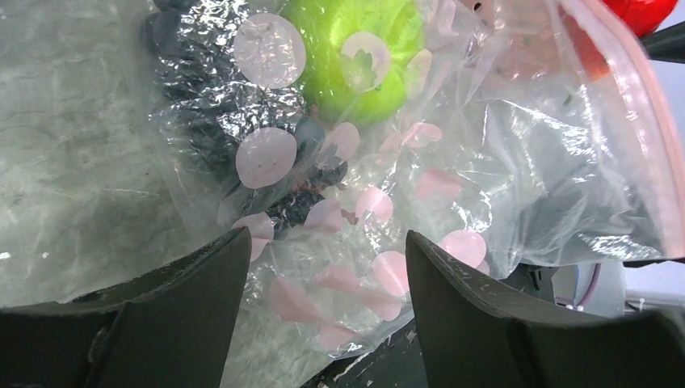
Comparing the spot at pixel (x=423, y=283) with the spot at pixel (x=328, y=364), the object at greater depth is the spot at pixel (x=328, y=364).
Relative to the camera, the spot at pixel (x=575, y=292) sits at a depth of 47.4 cm.
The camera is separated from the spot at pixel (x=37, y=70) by 13.3 cm.
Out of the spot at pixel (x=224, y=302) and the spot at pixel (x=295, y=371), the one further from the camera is the spot at pixel (x=295, y=371).
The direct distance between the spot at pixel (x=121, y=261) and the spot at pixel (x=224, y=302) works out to 6.1 cm.
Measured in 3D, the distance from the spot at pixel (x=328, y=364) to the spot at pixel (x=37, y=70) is 20.1 cm.
